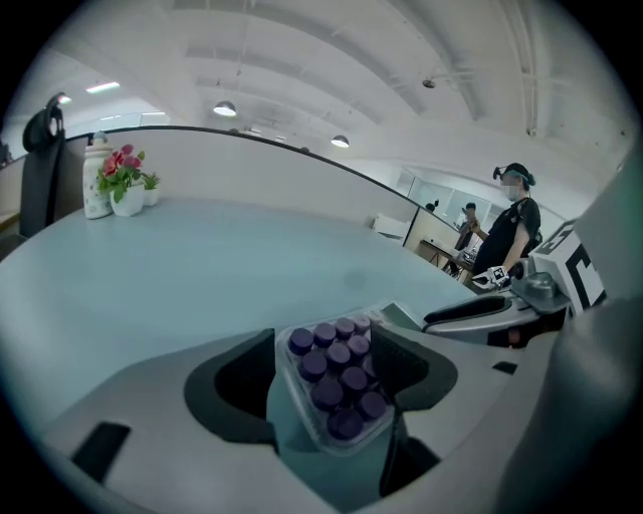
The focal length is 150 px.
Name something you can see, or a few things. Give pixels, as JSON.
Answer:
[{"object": "person", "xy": [512, 226]}, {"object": "purple capped vials", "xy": [336, 388]}]

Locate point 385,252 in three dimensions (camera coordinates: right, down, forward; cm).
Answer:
(20.8, -0.9, 48.1)

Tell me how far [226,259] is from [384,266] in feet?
1.145

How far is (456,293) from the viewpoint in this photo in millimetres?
350

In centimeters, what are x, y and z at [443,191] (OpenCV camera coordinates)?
(381.1, -202.1, 382.5)

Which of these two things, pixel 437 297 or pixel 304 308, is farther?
pixel 437 297

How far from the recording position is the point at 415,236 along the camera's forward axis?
1.148m

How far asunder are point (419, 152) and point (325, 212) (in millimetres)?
3958

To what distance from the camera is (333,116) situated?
3.841 metres

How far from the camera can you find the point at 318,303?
0.656 feet

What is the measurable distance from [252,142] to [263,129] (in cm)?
606.3

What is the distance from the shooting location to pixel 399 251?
55.0cm

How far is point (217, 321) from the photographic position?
128mm

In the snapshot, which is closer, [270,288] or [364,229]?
[270,288]

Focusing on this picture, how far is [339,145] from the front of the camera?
368.3 cm

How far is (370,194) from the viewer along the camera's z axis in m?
0.751

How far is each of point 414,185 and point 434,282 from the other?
5437mm

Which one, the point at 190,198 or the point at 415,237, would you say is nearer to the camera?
the point at 190,198
